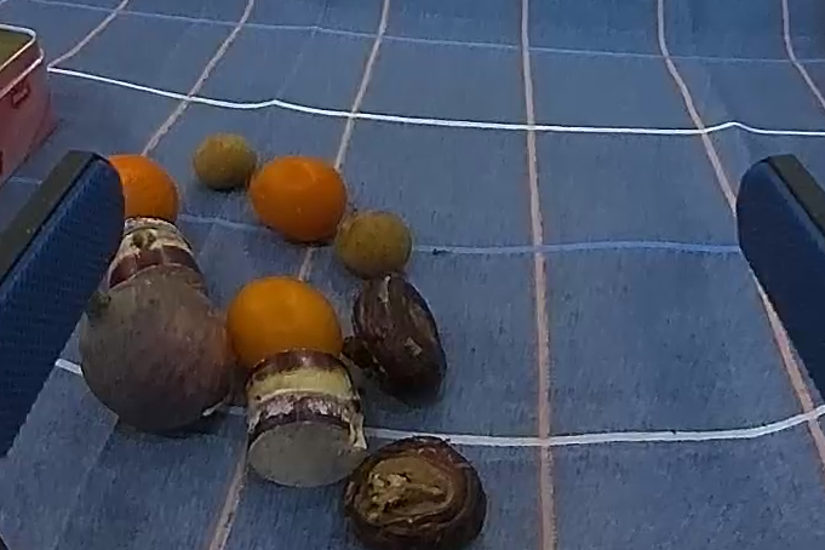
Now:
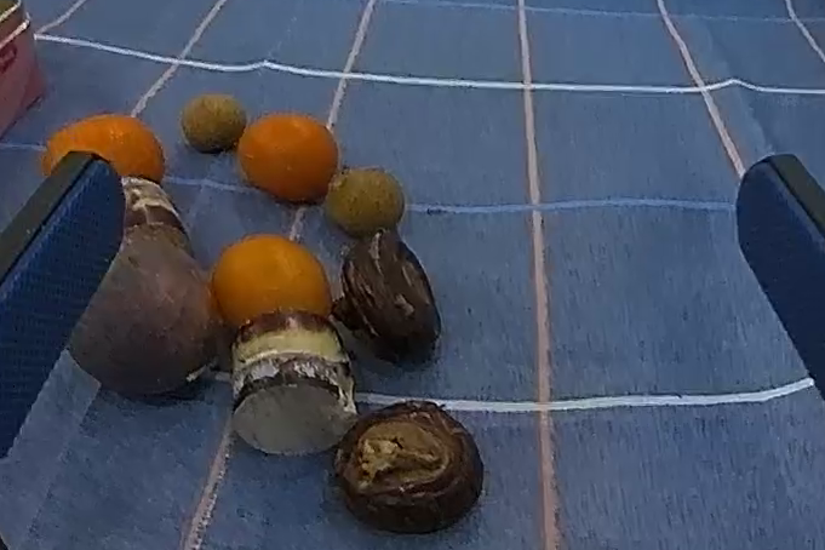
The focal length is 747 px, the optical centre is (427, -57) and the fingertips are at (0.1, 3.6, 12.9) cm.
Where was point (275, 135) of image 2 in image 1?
[286, 177]
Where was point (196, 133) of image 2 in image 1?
[208, 173]
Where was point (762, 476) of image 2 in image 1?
[751, 509]
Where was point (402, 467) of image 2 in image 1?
[410, 499]
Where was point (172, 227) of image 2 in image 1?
[188, 267]
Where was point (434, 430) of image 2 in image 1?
[440, 465]
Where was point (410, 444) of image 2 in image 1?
[418, 478]
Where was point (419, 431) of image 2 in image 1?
[426, 466]
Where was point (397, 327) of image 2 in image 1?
[406, 367]
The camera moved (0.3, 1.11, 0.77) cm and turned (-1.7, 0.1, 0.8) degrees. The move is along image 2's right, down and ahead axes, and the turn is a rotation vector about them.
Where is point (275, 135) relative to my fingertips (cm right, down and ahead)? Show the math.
In image 1: (286, 177)
Lens distortion: too large to triangulate
Depth by eye: about 27.0 cm
Right of the camera: about -5.7 cm
Down from the camera: about 7.2 cm
Offset = (right, down, depth) - fingertips = (-5.7, 7.2, 27.0) - (0.1, 3.6, 12.9) = (-5.8, 3.6, 14.1) cm
Between the fingers? no
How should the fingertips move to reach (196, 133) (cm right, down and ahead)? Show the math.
In image 1: (208, 173)
Lens distortion: too large to triangulate
Depth by eye: about 29.2 cm
Right of the camera: about -9.6 cm
Down from the camera: about 7.9 cm
Offset = (right, down, depth) - fingertips = (-9.6, 7.9, 29.2) - (0.1, 3.6, 12.9) = (-9.7, 4.3, 16.3) cm
Between the fingers? no
